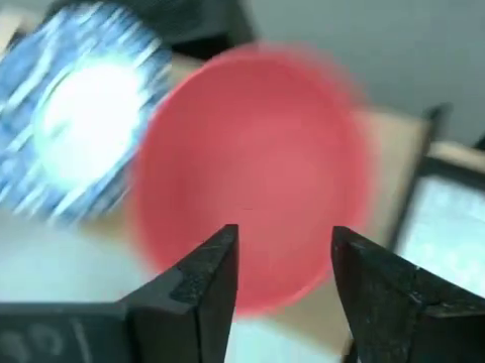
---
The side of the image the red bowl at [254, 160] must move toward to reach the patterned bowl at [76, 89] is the left.
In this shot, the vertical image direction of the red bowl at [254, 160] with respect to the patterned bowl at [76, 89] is down.
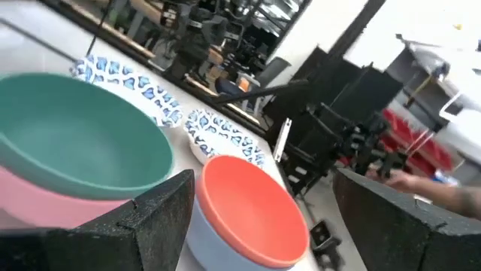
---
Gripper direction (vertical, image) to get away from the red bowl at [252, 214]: up.
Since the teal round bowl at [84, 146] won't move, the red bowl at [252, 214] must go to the left in the image to meet it.
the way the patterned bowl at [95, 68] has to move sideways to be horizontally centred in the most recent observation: right.
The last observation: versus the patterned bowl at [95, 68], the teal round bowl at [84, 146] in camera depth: closer
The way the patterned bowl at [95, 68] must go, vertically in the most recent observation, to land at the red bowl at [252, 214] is down.
